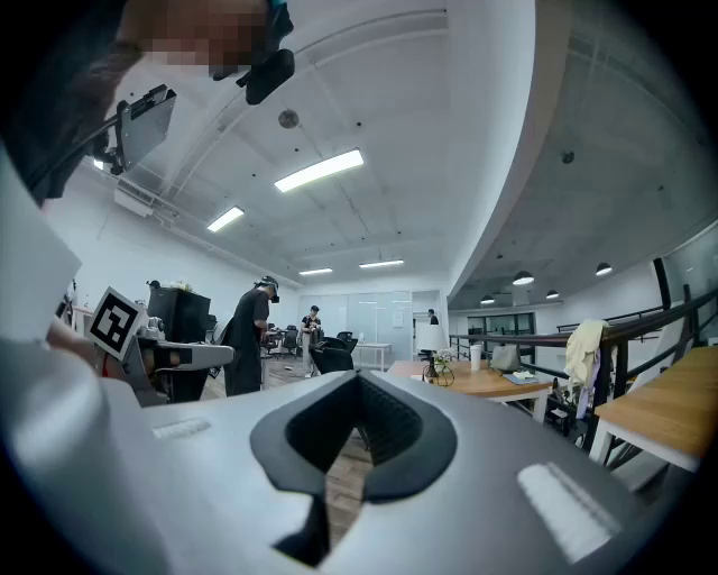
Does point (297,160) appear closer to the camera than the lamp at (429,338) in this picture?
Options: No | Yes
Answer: No
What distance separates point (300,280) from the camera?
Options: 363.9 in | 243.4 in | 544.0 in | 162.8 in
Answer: 243.4 in
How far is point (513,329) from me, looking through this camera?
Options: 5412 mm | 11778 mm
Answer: 5412 mm
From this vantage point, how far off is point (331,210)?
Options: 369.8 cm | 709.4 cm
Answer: 369.8 cm
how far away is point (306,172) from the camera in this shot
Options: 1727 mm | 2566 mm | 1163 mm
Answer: 1727 mm
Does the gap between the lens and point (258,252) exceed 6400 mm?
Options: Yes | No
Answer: No
